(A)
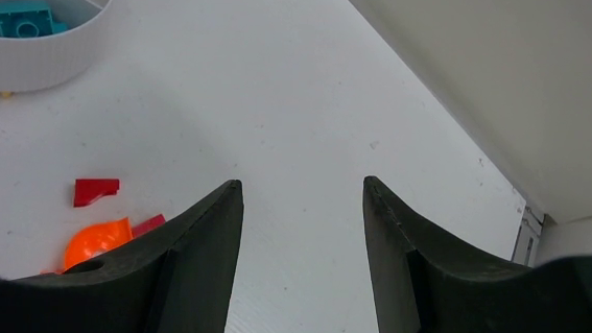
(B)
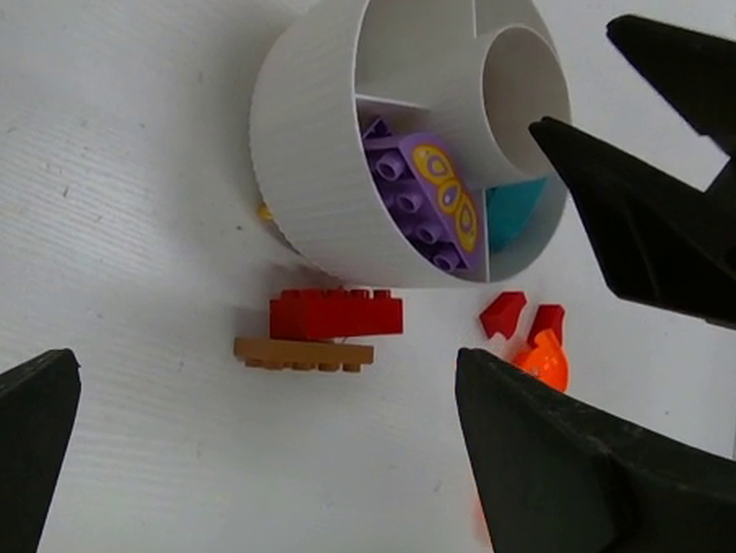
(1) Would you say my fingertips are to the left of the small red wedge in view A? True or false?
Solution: False.
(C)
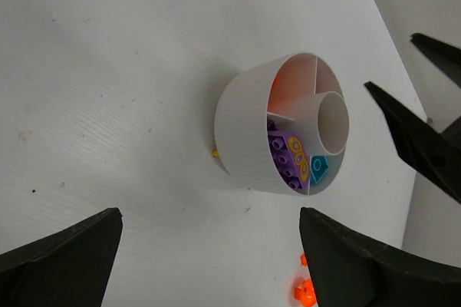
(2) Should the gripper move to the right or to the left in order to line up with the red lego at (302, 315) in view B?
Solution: Right.
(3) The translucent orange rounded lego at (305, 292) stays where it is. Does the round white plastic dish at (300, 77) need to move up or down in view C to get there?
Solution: Down.
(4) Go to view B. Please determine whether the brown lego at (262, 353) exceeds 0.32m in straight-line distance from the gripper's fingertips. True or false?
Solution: False.
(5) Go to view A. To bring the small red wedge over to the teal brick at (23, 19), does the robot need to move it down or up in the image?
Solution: Up.
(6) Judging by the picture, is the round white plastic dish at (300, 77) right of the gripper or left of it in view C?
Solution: Right.
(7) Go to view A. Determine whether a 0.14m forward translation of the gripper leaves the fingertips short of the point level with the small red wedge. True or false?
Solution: False.
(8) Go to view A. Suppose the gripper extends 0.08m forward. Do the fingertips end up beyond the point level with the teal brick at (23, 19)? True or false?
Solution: False.
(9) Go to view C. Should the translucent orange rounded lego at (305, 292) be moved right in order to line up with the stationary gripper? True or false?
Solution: False.
